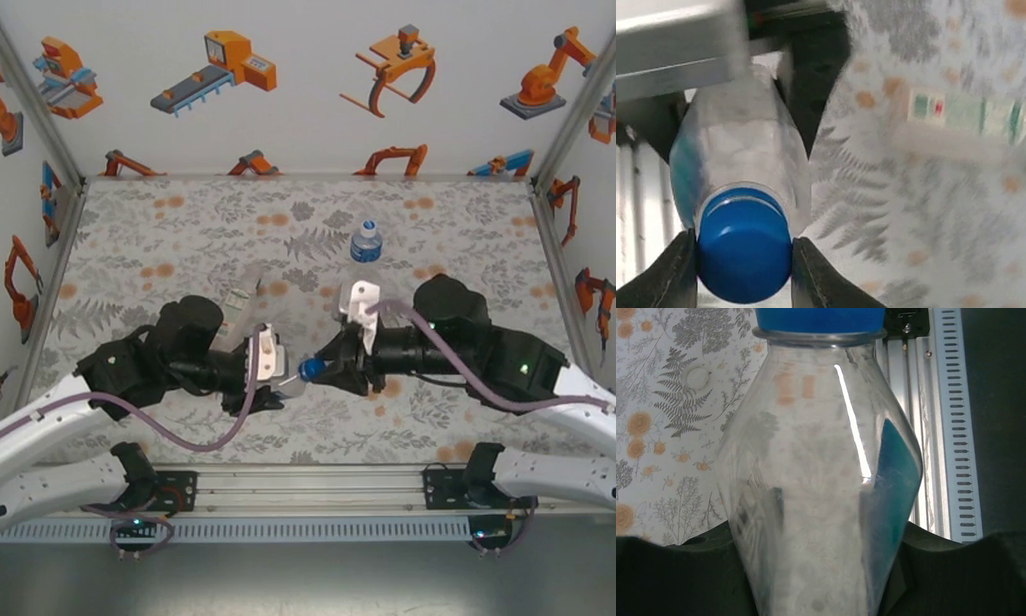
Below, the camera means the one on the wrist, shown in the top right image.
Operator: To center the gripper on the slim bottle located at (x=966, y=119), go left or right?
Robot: right
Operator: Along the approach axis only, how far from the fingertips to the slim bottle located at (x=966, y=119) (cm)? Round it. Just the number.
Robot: 26
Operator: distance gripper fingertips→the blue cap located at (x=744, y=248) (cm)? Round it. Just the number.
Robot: 2
